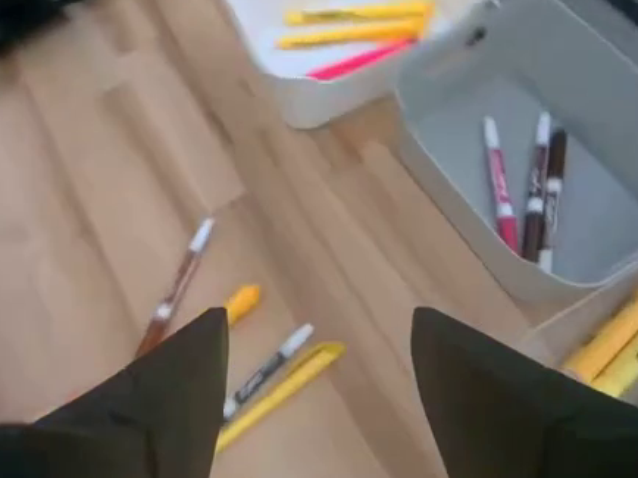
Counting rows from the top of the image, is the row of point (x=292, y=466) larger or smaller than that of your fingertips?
larger
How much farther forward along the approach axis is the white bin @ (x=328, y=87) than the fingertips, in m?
0.28
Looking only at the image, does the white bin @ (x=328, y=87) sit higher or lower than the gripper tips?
higher
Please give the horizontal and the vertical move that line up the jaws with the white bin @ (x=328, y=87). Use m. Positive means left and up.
-0.03, 0.04
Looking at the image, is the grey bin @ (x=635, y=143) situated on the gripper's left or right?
right
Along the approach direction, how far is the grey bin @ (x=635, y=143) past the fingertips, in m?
0.25
